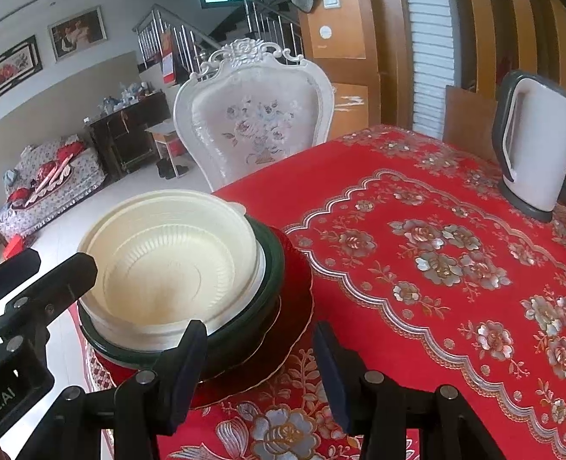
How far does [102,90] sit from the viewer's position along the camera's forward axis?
268.7 centimetres

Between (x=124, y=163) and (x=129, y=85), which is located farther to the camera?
(x=129, y=85)

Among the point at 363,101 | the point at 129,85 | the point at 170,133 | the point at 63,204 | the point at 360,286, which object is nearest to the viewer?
the point at 360,286

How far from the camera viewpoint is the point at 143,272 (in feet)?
0.68

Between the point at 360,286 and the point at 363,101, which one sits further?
the point at 363,101

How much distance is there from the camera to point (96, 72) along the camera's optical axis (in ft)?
8.26

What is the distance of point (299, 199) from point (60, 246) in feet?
8.01

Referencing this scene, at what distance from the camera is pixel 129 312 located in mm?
170

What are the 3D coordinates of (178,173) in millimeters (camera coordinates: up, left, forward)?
(577, 1012, 2418)

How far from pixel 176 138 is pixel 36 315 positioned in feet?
7.77

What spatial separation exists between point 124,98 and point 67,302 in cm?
381.7

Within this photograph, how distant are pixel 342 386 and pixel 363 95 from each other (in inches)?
45.48

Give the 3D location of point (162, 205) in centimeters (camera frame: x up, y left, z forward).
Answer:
(2.4, 11.0, 22.4)

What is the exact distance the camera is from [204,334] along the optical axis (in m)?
0.10

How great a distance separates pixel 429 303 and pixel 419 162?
13.73 inches

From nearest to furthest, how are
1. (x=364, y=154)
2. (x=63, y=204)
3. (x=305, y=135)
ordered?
(x=364, y=154) < (x=305, y=135) < (x=63, y=204)

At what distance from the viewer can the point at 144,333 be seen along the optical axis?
130mm

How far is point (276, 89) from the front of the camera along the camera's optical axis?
0.72 m

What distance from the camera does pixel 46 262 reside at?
5.255 feet

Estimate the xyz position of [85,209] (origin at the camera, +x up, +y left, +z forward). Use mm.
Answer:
(286, 2088, 2255)

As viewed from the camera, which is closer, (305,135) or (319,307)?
(319,307)

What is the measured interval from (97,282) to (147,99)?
3295mm

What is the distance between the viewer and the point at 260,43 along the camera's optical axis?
652mm
